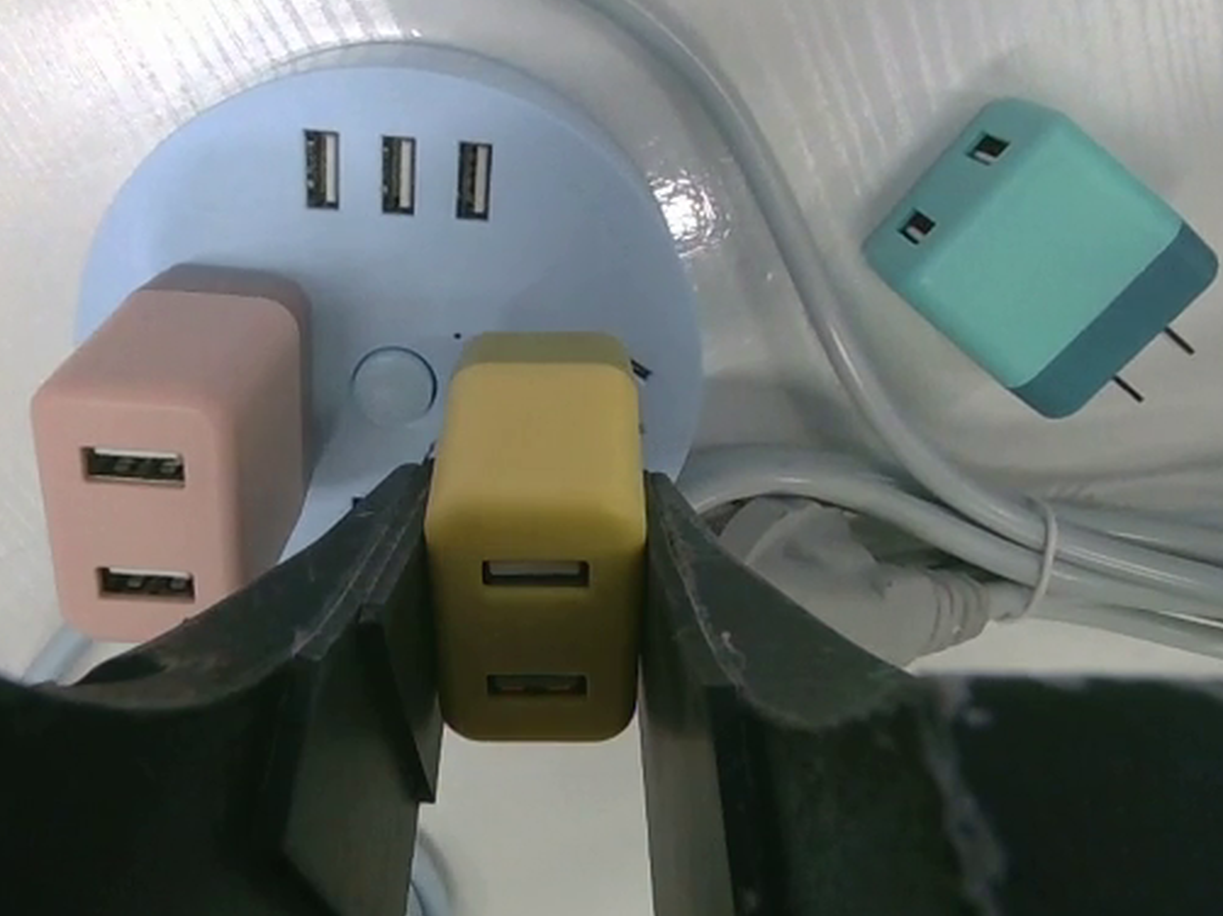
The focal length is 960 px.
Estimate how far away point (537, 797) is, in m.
0.246
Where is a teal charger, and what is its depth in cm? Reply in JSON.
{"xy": [1036, 261], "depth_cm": 16.2}
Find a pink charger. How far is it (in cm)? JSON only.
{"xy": [174, 456], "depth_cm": 11.9}
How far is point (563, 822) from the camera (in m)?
0.250
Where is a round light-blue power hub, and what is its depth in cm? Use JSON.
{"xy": [393, 200], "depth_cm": 15.0}
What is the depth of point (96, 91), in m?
0.168
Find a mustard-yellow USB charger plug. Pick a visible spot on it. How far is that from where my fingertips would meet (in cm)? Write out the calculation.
Where the fingertips would meet: at (541, 483), depth: about 15.0 cm
Mustard-yellow USB charger plug: at (539, 520), depth: about 10.9 cm
Ahead = object depth - fingertip depth = 10.9 - 15.0 = -4.1 cm
Right of the fingertips: about 0.1 cm
Down from the fingertips: about 0.0 cm
Total distance = sqrt(ahead^2 + right^2 + down^2) = sqrt((-4.1)^2 + 0.1^2 + 0.0^2) = 4.1 cm
